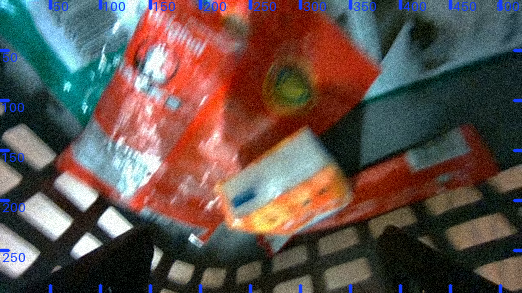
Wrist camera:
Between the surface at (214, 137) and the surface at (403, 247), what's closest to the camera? the surface at (403, 247)
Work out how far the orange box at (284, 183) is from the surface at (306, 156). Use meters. approximately 0.015 m
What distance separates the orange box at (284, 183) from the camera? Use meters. approximately 0.110 m
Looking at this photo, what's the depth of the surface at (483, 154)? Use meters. approximately 0.151 m
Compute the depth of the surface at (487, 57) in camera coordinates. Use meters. approximately 0.133 m
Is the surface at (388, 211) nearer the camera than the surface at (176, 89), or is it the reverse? the surface at (176, 89)
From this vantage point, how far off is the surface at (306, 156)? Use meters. approximately 0.111 m
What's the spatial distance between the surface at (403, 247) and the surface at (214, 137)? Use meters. approximately 0.091 m
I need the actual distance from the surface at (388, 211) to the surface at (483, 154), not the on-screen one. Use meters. approximately 0.062 m
